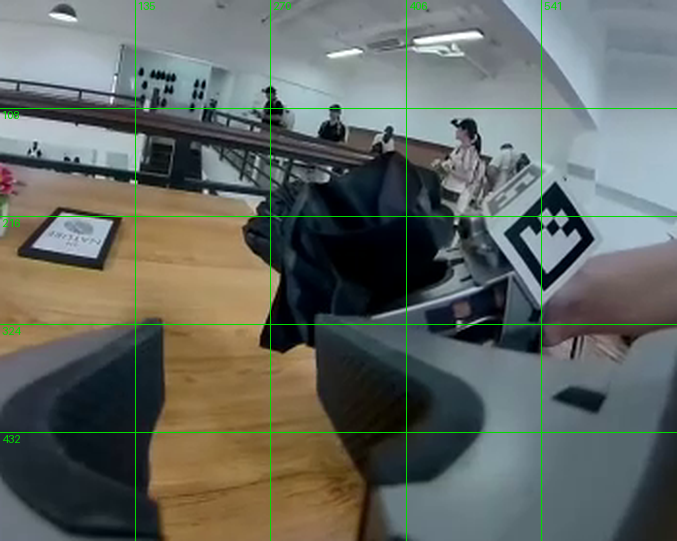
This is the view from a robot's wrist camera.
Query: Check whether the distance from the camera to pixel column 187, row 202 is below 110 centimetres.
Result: Yes
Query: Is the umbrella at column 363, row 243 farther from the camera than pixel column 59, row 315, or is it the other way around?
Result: Pixel column 59, row 315
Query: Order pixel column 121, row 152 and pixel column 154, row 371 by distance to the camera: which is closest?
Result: Pixel column 154, row 371
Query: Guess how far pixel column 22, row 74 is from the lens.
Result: 230.2 centimetres
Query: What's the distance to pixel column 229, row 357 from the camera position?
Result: 37.7 centimetres
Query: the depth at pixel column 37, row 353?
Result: 4.7 centimetres
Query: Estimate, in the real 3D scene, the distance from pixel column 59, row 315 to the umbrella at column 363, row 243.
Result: 38.2 centimetres
